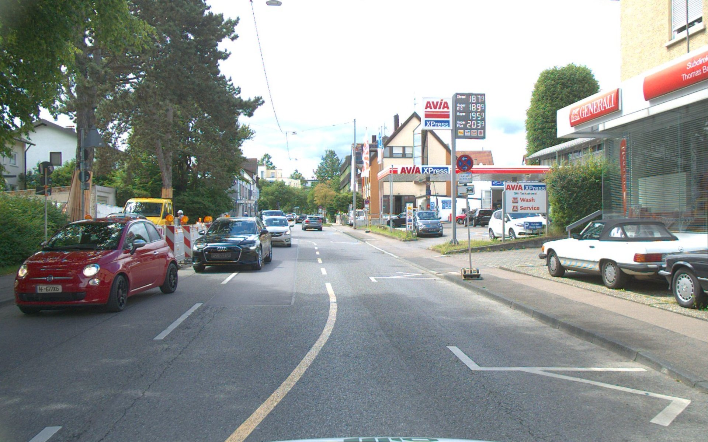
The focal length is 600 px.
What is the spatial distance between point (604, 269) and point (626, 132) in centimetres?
540

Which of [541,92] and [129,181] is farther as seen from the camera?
[541,92]

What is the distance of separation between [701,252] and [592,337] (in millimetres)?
2679

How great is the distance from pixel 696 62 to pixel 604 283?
4585 mm

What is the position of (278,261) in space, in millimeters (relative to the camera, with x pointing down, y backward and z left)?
(1382, -19483, 2647)

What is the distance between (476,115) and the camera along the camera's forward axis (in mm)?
25714

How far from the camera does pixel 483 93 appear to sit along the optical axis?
25.8 m

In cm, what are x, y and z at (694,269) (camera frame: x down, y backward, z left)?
(77, -919, -517)

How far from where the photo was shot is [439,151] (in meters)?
75.0

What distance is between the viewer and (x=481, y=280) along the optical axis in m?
13.8

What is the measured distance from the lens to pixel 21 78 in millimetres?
15333

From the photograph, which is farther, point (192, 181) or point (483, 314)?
point (192, 181)

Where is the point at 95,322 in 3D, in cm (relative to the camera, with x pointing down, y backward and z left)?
(143, -850, 377)

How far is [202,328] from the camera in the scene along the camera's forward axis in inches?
311

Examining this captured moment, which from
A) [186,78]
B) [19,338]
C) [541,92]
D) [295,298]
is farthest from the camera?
[541,92]

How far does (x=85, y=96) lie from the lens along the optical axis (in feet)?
84.9

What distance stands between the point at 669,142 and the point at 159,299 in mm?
13235

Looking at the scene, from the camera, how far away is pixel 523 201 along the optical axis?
2486 centimetres

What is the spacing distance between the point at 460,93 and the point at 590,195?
675 cm

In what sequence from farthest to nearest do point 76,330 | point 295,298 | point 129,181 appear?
point 129,181 → point 295,298 → point 76,330

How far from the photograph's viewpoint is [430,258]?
22.2 metres

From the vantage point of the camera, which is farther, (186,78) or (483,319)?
(186,78)

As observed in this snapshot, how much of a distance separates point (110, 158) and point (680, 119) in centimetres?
3844
